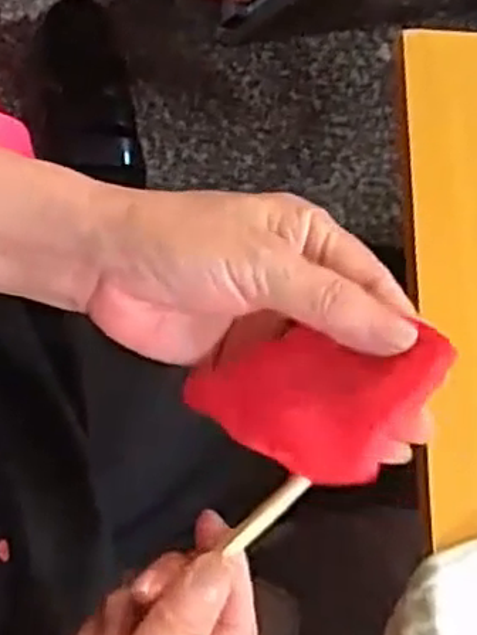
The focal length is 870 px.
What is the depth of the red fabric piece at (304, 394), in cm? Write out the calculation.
Edges: (184, 385), (441, 385)
Physical size: about 9.2 cm
Size in the image = 441 - 184 = 257 px
Distance = focal length * physical size / size in the image = 870 * 9.2 / 257 = 31.1 cm
